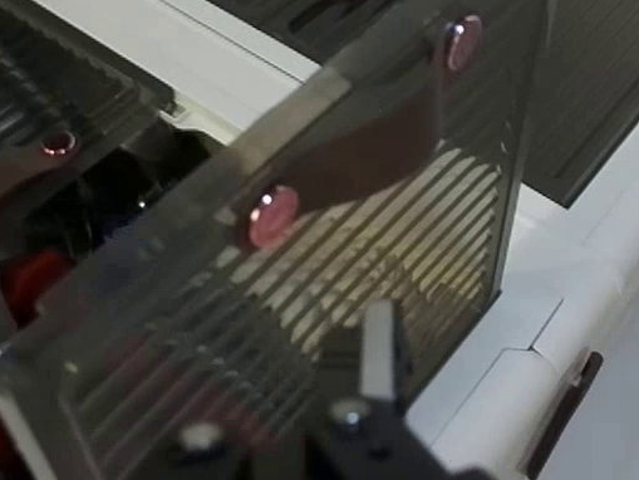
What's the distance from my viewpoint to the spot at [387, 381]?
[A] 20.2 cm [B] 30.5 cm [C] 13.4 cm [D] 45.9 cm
[C] 13.4 cm
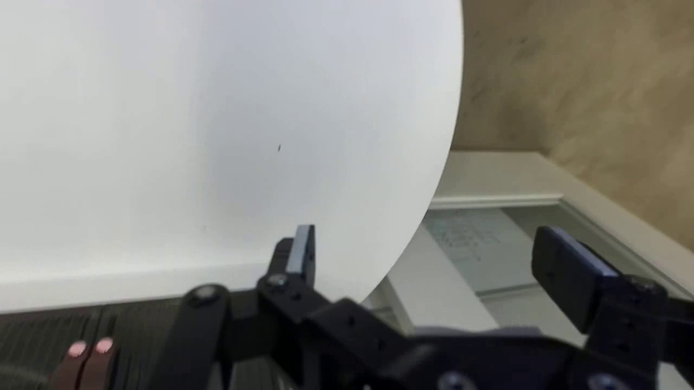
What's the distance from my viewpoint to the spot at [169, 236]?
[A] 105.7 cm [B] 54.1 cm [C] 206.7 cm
[B] 54.1 cm
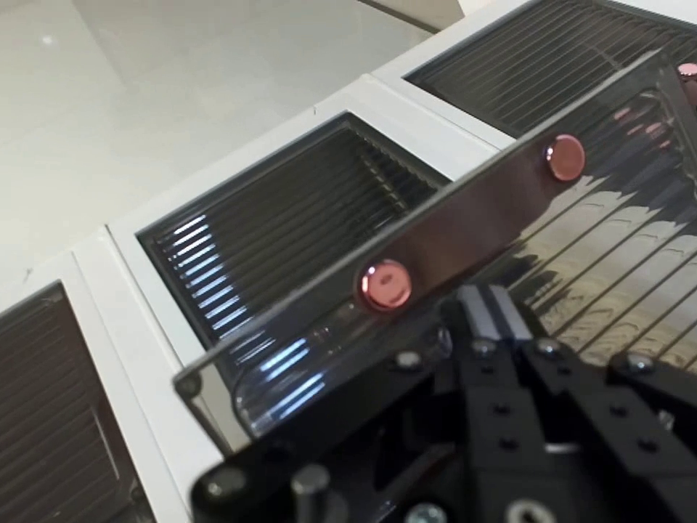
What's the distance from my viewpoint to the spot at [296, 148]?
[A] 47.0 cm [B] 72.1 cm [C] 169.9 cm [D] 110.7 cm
[A] 47.0 cm
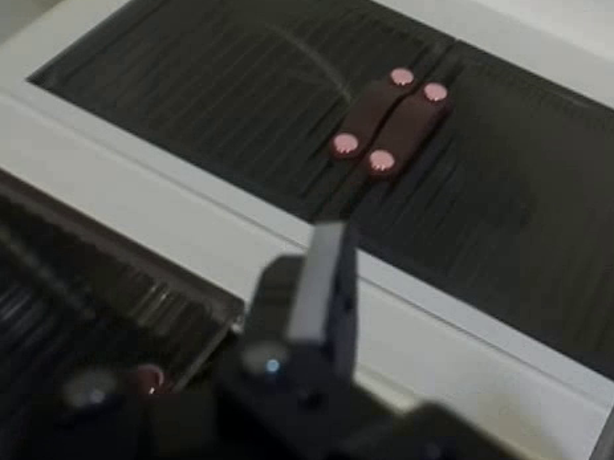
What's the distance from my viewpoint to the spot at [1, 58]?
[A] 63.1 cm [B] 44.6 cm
[A] 63.1 cm
